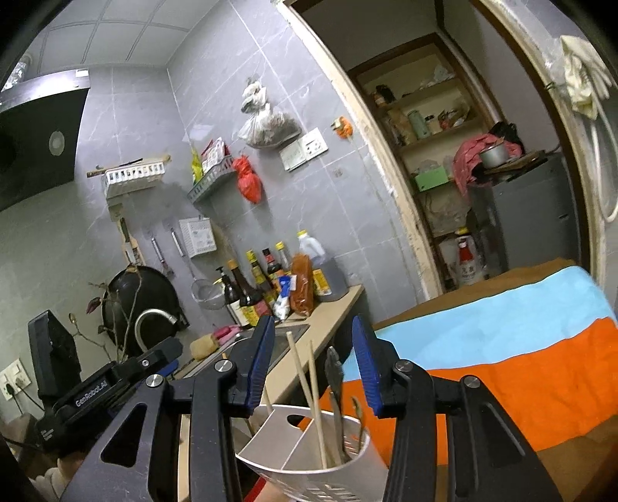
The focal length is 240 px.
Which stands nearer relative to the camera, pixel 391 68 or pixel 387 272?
pixel 387 272

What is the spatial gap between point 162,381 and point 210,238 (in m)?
0.929

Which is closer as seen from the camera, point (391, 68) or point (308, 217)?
point (308, 217)

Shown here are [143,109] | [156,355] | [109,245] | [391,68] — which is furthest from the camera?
[391,68]

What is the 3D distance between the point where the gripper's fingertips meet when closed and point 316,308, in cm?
67.3

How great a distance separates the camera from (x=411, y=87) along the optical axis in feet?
4.831

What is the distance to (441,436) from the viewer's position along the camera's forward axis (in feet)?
0.619

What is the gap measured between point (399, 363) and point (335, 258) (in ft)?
2.487

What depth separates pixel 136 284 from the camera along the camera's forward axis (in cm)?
56.3

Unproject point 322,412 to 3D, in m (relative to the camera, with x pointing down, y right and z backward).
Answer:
(0.138, 0.011, -0.184)

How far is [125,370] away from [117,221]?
0.830m

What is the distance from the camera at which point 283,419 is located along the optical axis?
0.218 metres

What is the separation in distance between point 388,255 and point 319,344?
37.3cm

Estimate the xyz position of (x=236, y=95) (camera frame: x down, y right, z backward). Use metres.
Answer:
(-0.680, -0.305, -0.777)

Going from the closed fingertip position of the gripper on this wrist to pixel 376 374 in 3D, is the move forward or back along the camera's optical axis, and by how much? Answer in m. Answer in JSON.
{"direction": "back", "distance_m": 0.052}

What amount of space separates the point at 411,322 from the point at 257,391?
1.397 ft

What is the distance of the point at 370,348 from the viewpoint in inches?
3.70

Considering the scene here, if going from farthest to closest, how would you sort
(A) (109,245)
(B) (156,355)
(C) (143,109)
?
(C) (143,109) → (A) (109,245) → (B) (156,355)

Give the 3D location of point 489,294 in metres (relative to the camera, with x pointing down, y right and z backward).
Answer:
(0.065, 0.339, -0.353)

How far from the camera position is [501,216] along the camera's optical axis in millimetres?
779

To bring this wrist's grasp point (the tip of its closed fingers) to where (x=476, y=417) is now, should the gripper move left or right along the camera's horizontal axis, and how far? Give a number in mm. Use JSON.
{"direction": "right", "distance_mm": 51}

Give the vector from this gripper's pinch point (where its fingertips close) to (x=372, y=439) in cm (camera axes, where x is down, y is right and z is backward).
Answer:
(19.3, 7.8, -10.3)

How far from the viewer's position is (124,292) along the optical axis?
21.32 inches

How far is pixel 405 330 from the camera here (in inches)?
16.41

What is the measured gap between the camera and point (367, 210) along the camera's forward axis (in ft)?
2.380

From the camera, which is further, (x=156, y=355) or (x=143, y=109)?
(x=143, y=109)

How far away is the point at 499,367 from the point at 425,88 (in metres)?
2.015
